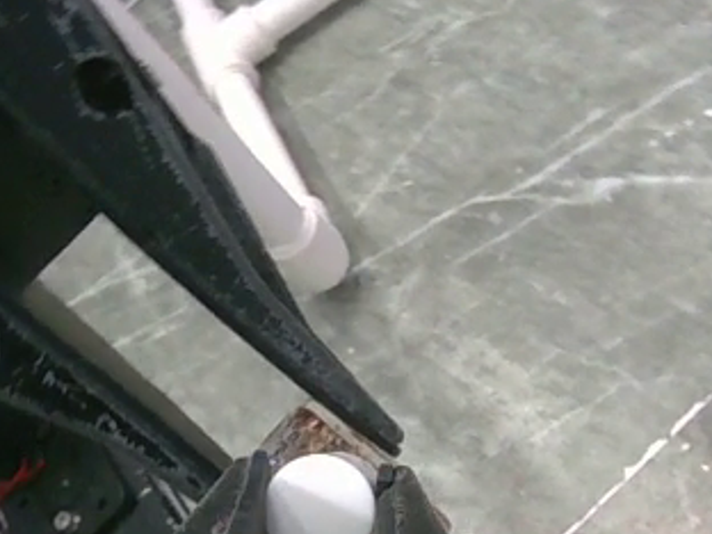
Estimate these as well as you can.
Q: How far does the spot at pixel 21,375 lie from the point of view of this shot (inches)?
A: 6.0 inches
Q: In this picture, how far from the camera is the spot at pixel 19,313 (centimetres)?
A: 15.0 centimetres
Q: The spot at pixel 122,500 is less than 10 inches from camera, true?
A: No
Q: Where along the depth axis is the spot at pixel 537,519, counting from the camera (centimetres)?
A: 42.2 centimetres
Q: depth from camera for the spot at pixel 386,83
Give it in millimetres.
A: 586 millimetres
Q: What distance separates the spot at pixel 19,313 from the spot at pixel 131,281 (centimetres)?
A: 46.3 centimetres
